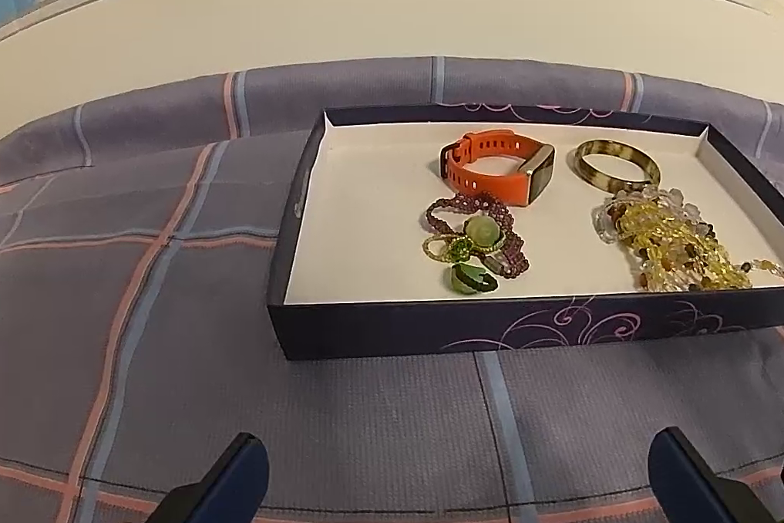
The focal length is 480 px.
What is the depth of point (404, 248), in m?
0.235
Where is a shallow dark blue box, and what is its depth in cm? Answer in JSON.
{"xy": [313, 331], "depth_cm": 17.4}
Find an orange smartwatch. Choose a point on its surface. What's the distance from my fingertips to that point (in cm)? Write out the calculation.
Where the fingertips would meet: at (455, 425), depth ≈ 13.1 cm
Orange smartwatch: at (519, 188), depth ≈ 25.4 cm
Forward = object depth − fingertip depth = 25.4 − 13.1 = 12.3 cm
Right of the fingertips ≈ 3.5 cm
Down from the fingertips ≈ -9.7 cm
Total distance = √(forward² + right² + down²) = √(12.3² + 3.5² + (-9.7)²) = 16.1 cm
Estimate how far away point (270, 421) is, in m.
0.164
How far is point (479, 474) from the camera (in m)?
0.156
